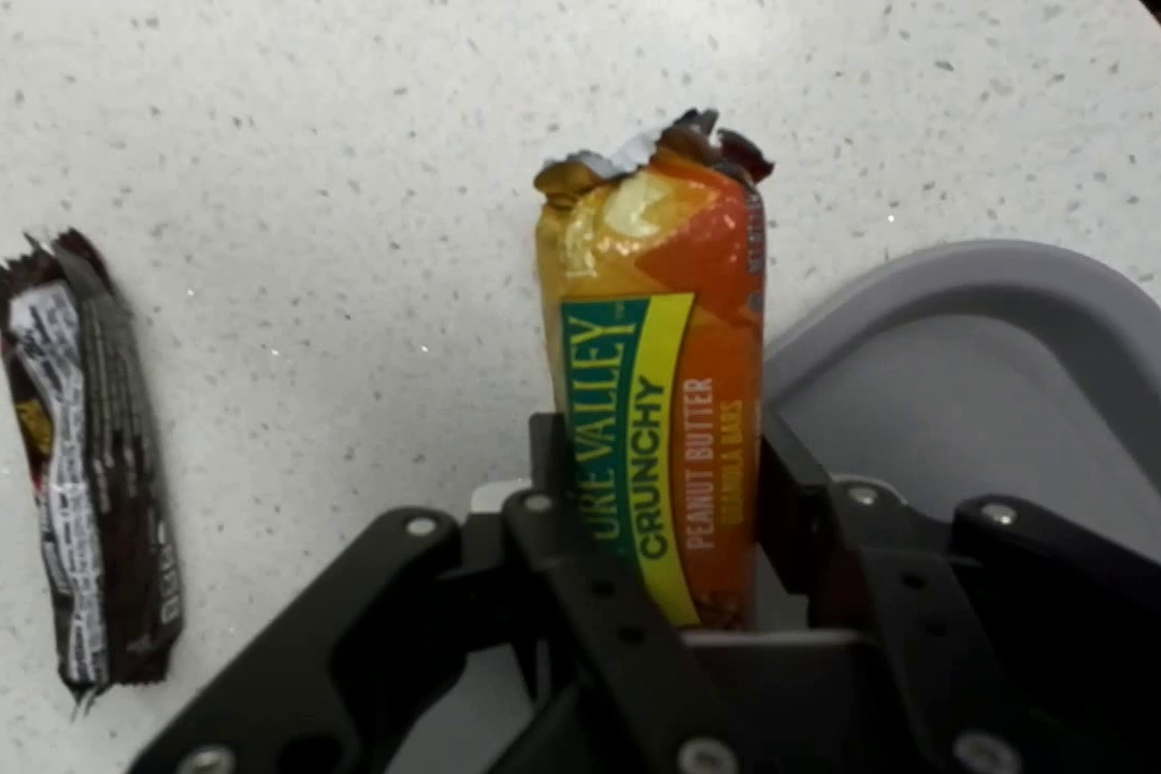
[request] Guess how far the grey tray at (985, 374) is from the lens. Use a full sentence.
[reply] In camera coordinates, the grey tray at (985, 374) has a depth of 21 cm.
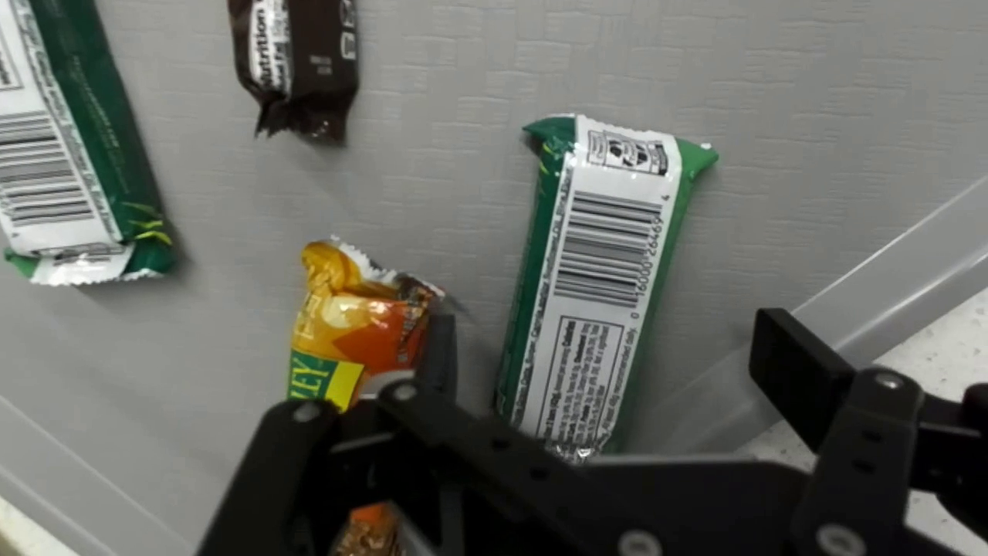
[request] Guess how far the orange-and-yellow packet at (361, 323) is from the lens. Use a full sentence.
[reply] In camera coordinates, the orange-and-yellow packet at (361, 323) has a depth of 17 cm.
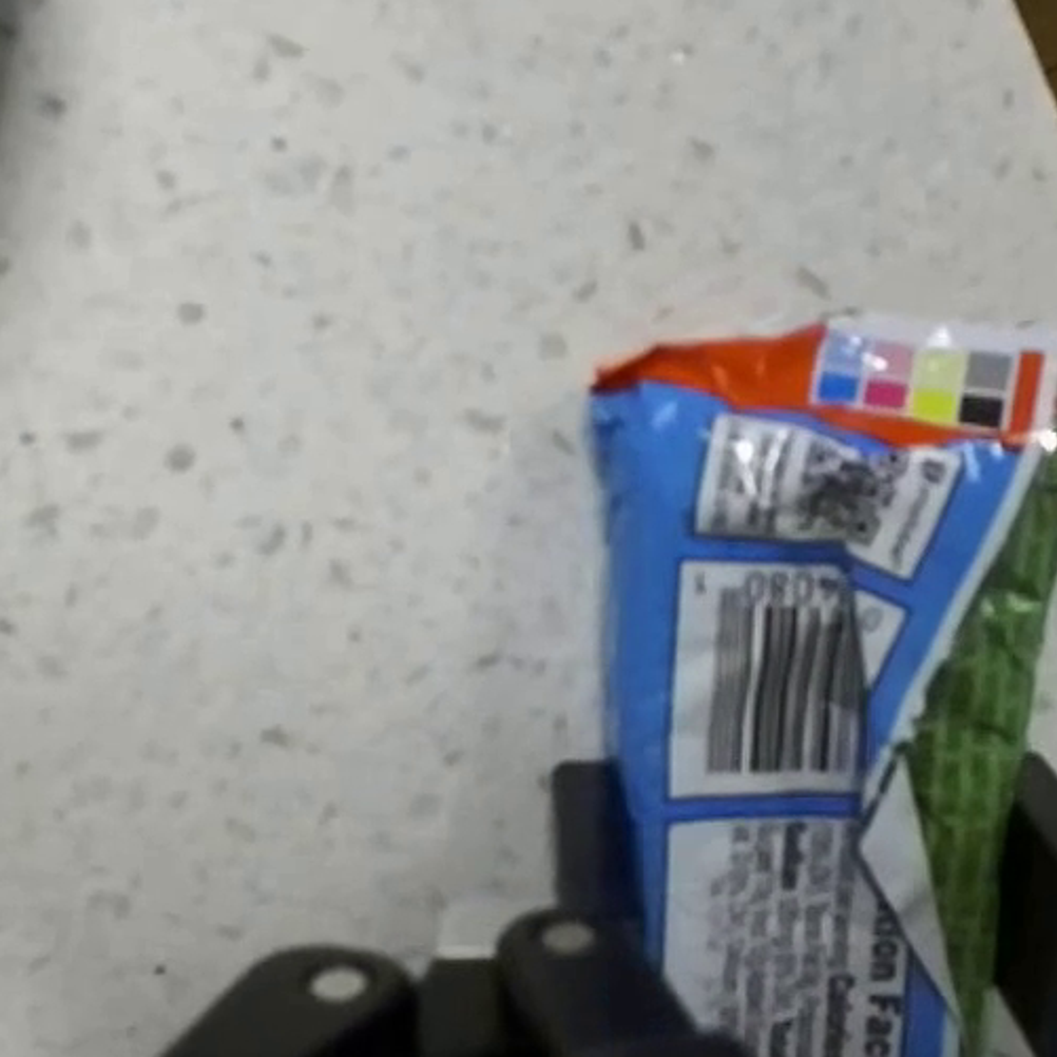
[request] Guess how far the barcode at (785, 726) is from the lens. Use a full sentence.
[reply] In camera coordinates, the barcode at (785, 726) has a depth of 14 cm.
